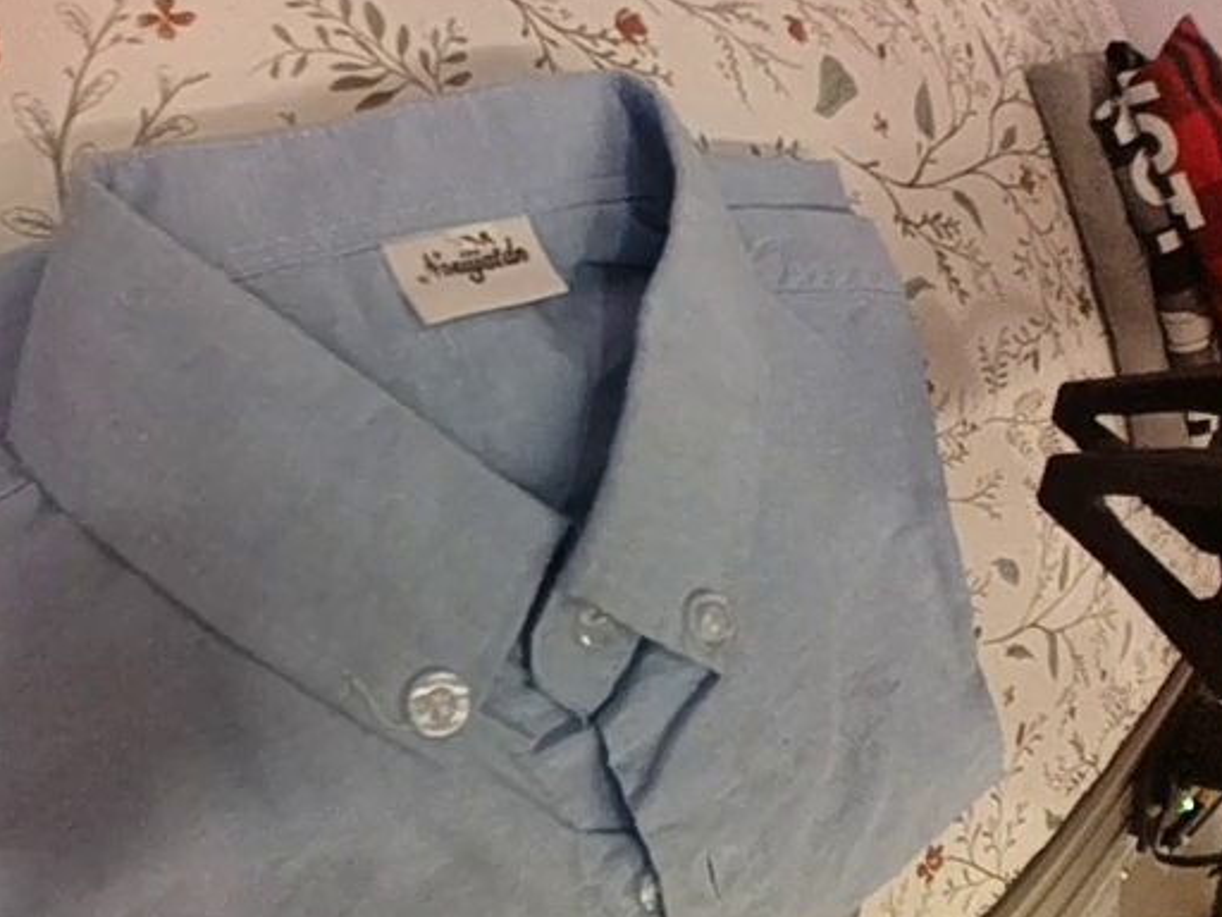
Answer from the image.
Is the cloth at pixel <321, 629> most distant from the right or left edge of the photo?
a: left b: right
b

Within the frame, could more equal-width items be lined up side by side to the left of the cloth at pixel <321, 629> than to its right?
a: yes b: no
b

